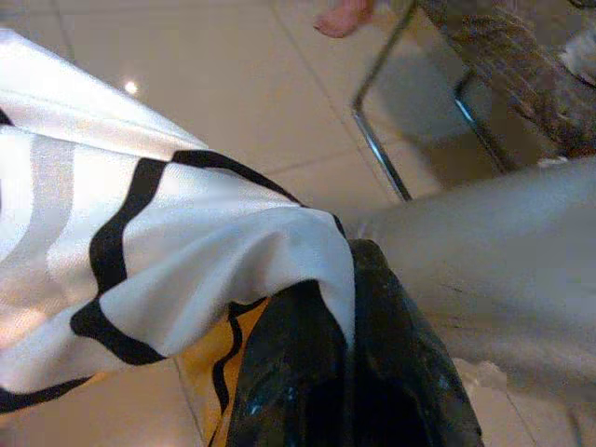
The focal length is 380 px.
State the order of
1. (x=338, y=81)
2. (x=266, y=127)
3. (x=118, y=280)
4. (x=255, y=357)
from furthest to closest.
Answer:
(x=338, y=81) > (x=266, y=127) > (x=118, y=280) > (x=255, y=357)

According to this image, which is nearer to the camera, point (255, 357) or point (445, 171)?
point (255, 357)

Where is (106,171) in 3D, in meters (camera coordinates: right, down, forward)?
(-0.049, -0.013, 0.096)

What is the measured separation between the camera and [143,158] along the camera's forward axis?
0.10m

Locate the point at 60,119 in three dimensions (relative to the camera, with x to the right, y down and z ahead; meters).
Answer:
(-0.064, -0.028, 0.101)

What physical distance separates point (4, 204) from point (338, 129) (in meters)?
0.87

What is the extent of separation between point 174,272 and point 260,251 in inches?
0.72

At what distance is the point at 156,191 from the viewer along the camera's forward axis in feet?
0.30

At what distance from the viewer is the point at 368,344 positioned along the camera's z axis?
6.1 centimetres

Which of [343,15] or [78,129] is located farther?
[343,15]

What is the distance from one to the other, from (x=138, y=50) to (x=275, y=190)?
930 mm

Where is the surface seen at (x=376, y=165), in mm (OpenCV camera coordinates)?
(176, -136, 890)

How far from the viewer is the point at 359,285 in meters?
0.07

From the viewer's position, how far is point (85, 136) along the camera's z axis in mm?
100

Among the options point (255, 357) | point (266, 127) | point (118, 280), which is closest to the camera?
point (255, 357)

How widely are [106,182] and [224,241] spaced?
4.2cm

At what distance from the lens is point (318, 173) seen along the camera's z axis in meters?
0.84

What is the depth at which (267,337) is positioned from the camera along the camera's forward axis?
6.4 cm

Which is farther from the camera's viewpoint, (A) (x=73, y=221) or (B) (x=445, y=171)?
(B) (x=445, y=171)

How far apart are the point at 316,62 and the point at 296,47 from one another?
0.220 feet

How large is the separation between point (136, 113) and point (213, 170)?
0.03 m

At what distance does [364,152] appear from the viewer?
89.9 cm

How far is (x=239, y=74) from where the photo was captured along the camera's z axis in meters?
0.90
